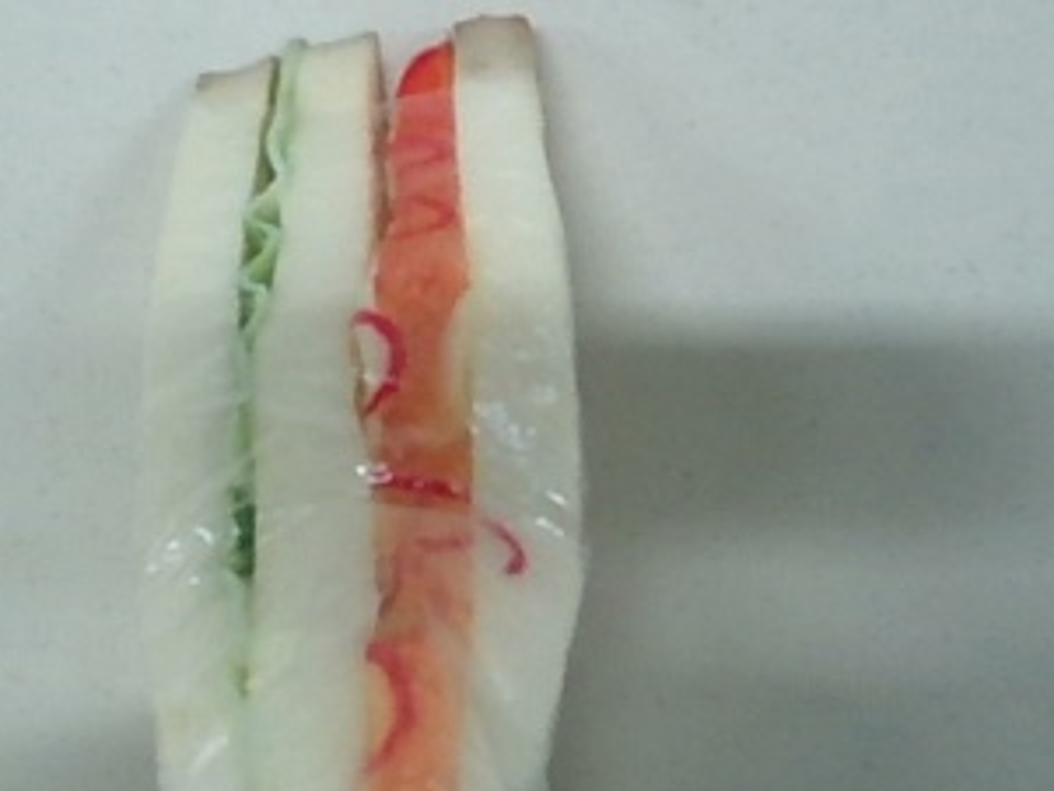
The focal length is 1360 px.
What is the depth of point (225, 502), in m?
0.144
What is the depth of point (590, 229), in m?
0.202
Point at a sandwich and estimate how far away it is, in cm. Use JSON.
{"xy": [369, 547], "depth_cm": 13.7}
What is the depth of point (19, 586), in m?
0.215
